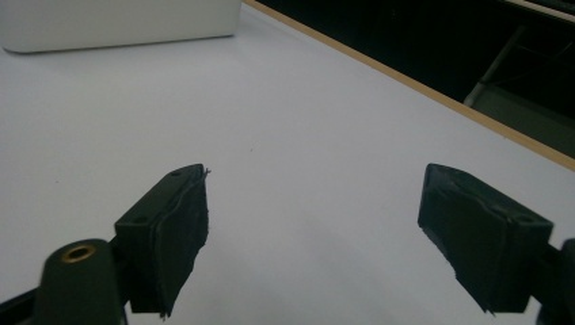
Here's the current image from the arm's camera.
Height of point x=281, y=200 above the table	0 centimetres
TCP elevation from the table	8 centimetres
